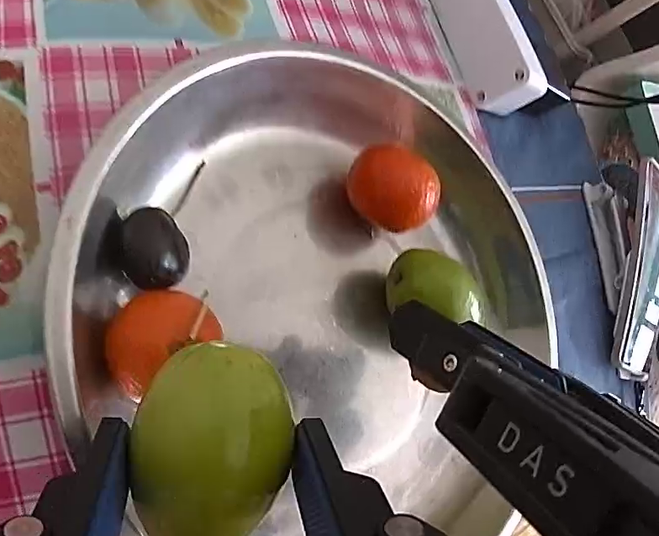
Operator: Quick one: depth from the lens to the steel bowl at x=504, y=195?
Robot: It's about 255 millimetres away.
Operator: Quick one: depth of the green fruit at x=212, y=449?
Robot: It's about 99 millimetres away.
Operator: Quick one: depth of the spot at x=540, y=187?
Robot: It's about 351 millimetres away.
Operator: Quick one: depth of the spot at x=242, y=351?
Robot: It's about 115 millimetres away.
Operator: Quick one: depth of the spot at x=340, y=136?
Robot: It's about 238 millimetres away.
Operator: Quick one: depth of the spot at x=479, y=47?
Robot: It's about 314 millimetres away.
